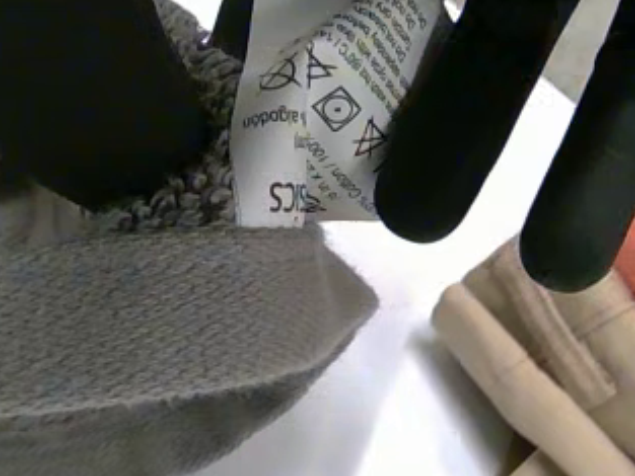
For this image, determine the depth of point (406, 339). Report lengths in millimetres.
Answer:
257 millimetres
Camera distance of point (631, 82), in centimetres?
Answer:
11.6 centimetres
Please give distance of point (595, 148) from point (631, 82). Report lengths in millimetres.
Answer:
11 millimetres
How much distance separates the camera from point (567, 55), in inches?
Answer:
24.1 inches
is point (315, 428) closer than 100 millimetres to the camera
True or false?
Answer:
false
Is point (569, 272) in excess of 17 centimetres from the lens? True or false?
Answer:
false
